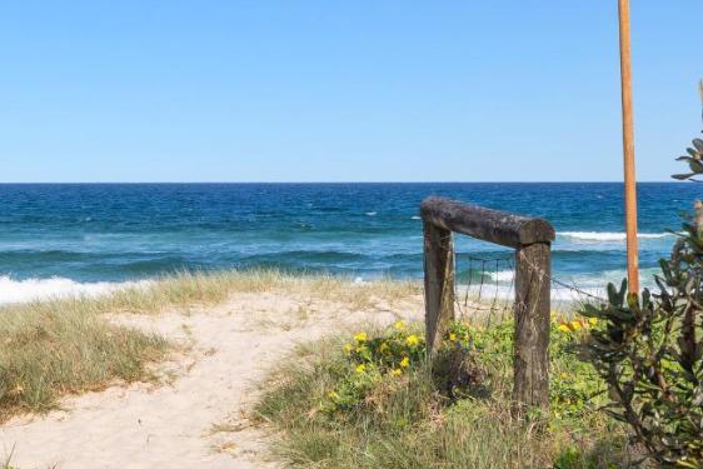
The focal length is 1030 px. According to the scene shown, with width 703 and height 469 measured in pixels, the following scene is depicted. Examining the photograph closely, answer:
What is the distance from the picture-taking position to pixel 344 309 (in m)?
12.3

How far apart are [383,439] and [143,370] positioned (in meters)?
3.65

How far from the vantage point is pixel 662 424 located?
3.42 meters

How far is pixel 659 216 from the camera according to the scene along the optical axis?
5110cm

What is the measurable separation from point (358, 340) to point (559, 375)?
65.8 inches

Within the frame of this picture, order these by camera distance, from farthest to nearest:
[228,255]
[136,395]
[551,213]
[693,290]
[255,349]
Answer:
1. [551,213]
2. [228,255]
3. [255,349]
4. [136,395]
5. [693,290]

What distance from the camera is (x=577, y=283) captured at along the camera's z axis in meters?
23.1

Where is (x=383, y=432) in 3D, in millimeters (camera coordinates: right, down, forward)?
(187, 1247, 6633)

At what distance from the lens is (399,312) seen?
1207 centimetres

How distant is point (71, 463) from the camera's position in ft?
23.0

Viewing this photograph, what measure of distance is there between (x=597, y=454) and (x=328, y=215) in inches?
1845

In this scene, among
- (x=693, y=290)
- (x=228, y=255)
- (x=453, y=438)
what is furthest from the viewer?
(x=228, y=255)

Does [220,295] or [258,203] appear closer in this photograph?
[220,295]

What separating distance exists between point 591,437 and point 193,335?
588 cm

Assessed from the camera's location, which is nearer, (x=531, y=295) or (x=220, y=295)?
(x=531, y=295)

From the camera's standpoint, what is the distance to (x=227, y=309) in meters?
12.4

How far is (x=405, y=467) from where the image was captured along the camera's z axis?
5875 millimetres

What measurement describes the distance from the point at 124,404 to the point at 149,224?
38.1m

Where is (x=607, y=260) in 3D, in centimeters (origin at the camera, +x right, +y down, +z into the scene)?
(713, 73, 3040)

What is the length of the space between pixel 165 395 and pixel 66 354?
3.26ft

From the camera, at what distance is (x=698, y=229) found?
303 centimetres

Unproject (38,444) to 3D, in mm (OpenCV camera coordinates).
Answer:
(-2315, 1559, 7450)

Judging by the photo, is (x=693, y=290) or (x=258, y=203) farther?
(x=258, y=203)
